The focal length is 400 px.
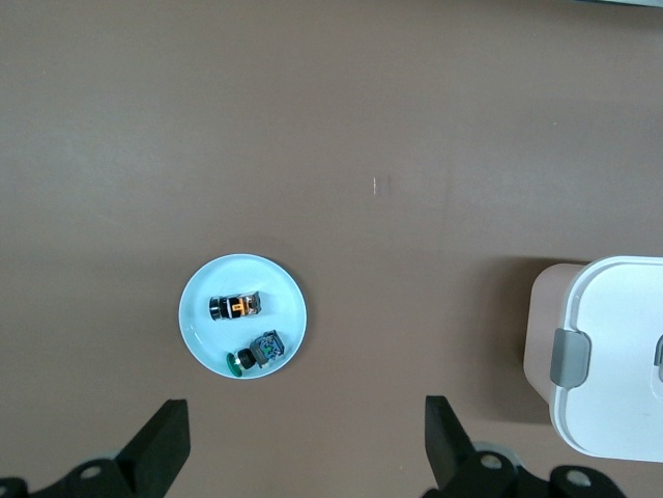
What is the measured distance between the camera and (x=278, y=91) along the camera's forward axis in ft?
1.887

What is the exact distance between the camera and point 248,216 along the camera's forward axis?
1.942 feet

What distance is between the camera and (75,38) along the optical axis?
0.567 metres

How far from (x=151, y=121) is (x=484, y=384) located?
634 millimetres

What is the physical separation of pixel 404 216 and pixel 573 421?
1.090 ft

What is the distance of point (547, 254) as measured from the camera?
1.968ft

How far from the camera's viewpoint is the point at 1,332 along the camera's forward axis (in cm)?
60.5

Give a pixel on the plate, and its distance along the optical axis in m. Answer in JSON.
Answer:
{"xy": [207, 289], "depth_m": 0.599}

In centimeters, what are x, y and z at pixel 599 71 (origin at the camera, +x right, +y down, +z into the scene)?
(38.3, -26.3, 57.6)

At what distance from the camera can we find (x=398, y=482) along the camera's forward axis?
2.070ft

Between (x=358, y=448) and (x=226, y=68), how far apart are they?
1.979 ft

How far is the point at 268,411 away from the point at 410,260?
31.8 centimetres

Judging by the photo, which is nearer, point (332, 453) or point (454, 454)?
point (454, 454)

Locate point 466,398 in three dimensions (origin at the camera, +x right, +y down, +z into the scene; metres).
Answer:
(0.204, 0.225, 0.619)

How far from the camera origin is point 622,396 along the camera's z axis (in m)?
0.462

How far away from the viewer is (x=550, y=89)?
0.578 meters

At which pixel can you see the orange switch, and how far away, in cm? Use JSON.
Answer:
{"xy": [237, 306], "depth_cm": 56.6}

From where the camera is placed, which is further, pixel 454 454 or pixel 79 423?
pixel 79 423
